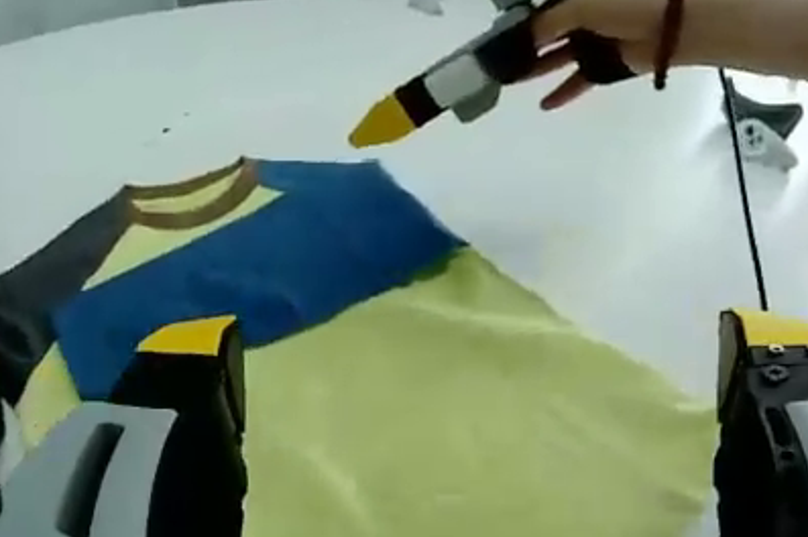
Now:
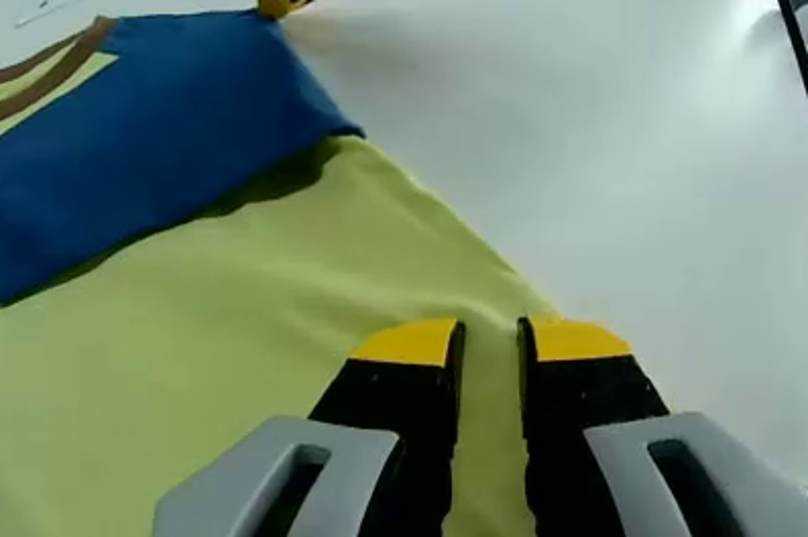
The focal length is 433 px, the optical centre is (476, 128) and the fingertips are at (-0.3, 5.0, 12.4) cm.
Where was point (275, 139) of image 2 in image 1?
[424, 248]
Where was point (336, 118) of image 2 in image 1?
[454, 237]
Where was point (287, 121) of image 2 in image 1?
[427, 237]
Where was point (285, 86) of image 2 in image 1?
[418, 218]
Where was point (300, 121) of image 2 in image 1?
[434, 238]
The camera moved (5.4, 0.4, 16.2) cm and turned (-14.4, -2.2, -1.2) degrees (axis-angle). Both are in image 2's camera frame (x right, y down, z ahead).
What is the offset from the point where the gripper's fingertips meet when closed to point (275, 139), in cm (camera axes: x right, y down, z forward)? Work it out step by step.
In image 1: (424, 248)
Lens distortion: too large to triangulate
Estimated depth ≈ 15.5 cm
Right of the camera ≈ -7.8 cm
Down from the camera ≈ 0.4 cm
Offset = (right, down, depth) − fingertips = (-7.8, 0.4, 15.5) − (-0.3, 5.0, 12.4) = (-7.5, -4.6, 3.1) cm
Between the fingers? no
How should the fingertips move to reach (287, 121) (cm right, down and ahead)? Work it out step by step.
In image 1: (427, 237)
Lens distortion: too large to triangulate
Estimated depth ≈ 16.3 cm
Right of the camera ≈ -7.6 cm
Down from the camera ≈ -0.3 cm
Offset = (right, down, depth) − fingertips = (-7.6, -0.3, 16.3) − (-0.3, 5.0, 12.4) = (-7.3, -5.3, 3.9) cm
Between the fingers? no
